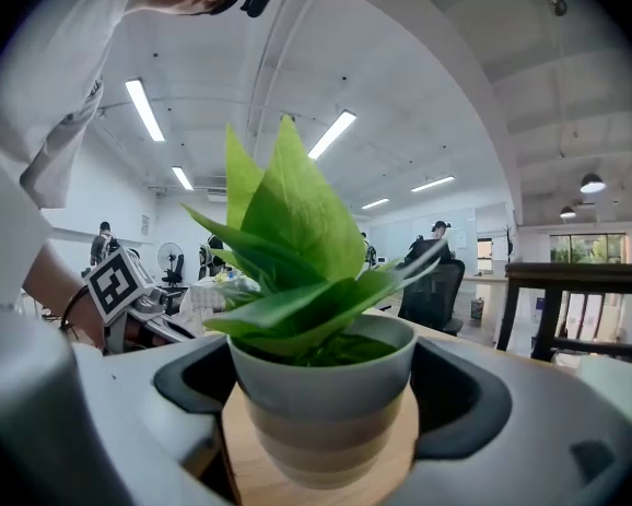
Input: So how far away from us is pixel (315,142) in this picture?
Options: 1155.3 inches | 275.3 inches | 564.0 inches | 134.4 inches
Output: 134.4 inches
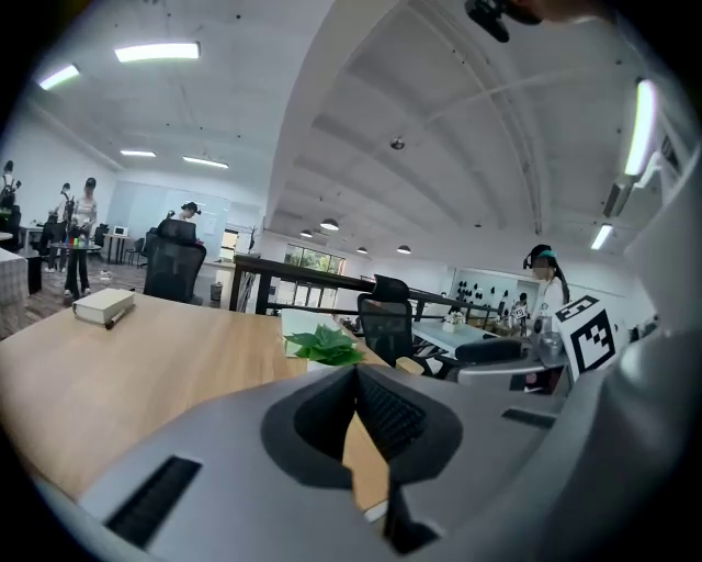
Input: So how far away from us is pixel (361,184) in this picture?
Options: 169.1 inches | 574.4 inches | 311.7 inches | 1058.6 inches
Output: 169.1 inches
